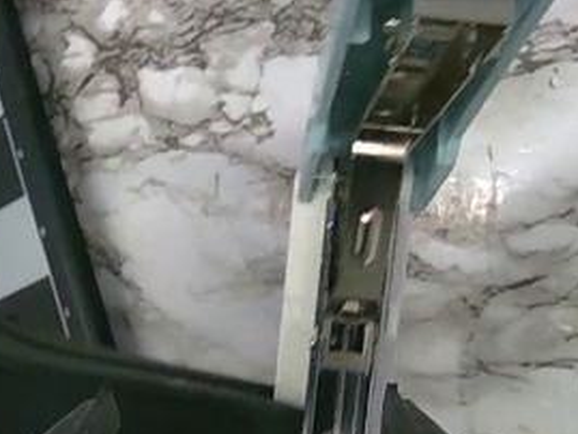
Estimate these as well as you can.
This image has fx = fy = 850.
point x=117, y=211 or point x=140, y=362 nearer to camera point x=140, y=362
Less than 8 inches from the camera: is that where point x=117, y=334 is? no
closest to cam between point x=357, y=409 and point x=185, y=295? point x=357, y=409
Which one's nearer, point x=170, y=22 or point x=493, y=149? point x=493, y=149
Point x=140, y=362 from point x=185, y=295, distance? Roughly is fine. roughly 5 inches
